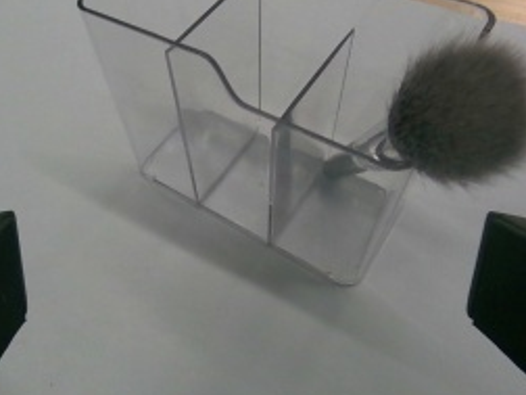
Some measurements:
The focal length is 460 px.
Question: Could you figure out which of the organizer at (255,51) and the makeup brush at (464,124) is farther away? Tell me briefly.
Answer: The farther one is the organizer.

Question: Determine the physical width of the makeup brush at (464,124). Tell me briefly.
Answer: Just about 1.0 inches.

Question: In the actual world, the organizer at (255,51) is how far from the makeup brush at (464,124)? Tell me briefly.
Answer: It's about 5.3 inches.

